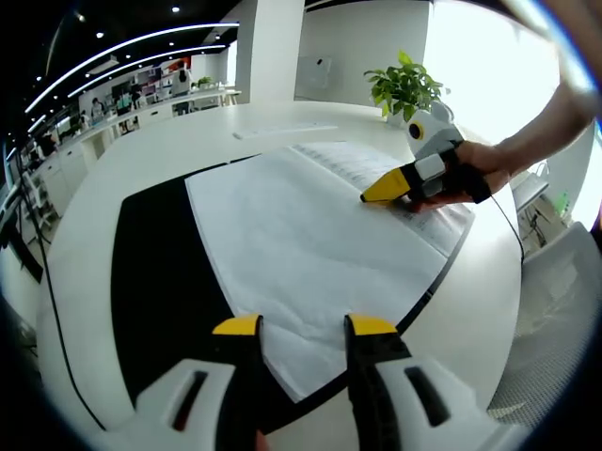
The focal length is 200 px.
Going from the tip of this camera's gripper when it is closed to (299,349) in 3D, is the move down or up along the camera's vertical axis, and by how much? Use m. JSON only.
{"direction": "down", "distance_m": 0.020}

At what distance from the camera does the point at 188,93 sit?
2.99 metres

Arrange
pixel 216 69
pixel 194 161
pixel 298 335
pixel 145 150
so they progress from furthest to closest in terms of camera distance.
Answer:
pixel 216 69, pixel 145 150, pixel 194 161, pixel 298 335

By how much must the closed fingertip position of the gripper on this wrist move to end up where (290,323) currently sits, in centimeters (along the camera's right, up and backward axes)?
(-1.2, -0.7, -0.5)

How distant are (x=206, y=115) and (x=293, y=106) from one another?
0.39 meters

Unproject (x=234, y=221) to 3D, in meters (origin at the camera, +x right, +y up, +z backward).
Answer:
(-0.069, 0.004, -0.191)

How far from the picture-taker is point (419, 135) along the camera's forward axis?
213 millimetres

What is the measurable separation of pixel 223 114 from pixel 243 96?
230.1 centimetres

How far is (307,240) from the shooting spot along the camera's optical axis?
178 mm

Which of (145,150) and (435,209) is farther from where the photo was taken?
(145,150)

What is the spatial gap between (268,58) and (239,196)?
2847 millimetres

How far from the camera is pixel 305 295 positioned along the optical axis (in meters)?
0.14

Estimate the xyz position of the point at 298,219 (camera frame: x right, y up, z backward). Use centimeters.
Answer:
(-0.5, 0.6, -19.7)

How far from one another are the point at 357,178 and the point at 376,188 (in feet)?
0.26

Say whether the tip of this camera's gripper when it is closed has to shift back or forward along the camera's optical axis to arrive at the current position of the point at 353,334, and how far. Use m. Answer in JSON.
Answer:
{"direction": "back", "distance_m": 0.034}

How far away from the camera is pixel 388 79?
638 mm

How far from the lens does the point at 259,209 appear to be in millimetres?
206

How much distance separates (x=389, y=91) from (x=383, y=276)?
2.729ft

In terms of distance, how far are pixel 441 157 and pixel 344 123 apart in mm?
497

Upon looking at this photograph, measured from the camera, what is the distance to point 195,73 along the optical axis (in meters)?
4.28

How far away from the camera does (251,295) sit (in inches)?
5.28

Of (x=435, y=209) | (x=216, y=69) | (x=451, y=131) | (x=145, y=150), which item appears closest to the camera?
(x=451, y=131)

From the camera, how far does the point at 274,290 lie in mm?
139

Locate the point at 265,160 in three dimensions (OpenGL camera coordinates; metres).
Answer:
(-0.058, 0.100, -0.292)

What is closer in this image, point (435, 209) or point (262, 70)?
point (435, 209)

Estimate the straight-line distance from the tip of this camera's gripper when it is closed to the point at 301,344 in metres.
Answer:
0.02

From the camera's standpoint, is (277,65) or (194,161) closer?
(194,161)
